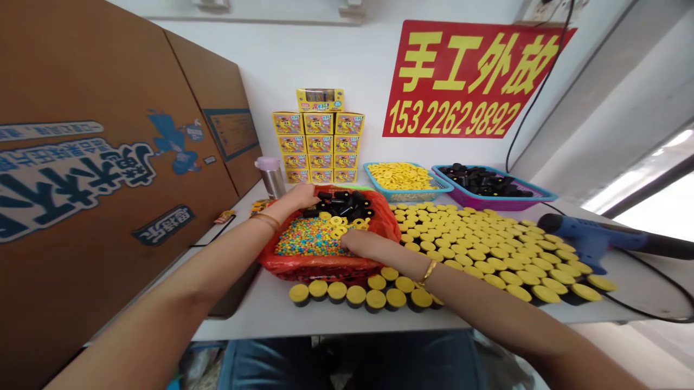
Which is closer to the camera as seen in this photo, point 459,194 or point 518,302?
point 518,302

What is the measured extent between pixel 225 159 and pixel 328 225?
1.384 feet

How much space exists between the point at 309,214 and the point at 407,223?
279 millimetres

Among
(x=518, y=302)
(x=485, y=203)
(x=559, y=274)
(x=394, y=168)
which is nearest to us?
(x=518, y=302)

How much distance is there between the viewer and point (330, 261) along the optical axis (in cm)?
29.1

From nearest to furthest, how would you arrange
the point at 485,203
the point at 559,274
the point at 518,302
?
the point at 518,302, the point at 559,274, the point at 485,203

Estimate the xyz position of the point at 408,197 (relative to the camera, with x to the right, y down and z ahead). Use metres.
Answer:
(0.237, 0.009, 0.615)

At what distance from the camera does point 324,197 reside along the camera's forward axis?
569 mm

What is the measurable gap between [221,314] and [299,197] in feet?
0.919

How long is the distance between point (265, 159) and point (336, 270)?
458mm

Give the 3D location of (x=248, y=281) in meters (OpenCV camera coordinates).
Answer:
(-0.181, 0.221, 0.334)

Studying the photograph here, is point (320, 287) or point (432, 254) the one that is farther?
point (432, 254)

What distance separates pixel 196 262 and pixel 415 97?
93.9 centimetres

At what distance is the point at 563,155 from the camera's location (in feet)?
2.387

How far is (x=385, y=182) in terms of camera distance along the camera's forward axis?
65.7cm

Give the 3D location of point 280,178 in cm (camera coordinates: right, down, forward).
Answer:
(-21.4, -8.0, 59.8)

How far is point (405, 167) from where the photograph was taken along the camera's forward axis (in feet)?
2.406

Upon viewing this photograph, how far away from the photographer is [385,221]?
15.66 inches

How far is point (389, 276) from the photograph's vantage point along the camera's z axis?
316 mm

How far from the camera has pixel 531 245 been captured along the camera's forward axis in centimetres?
40.0

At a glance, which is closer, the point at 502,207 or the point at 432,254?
the point at 432,254

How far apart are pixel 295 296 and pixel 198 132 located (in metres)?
0.526

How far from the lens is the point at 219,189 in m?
0.519
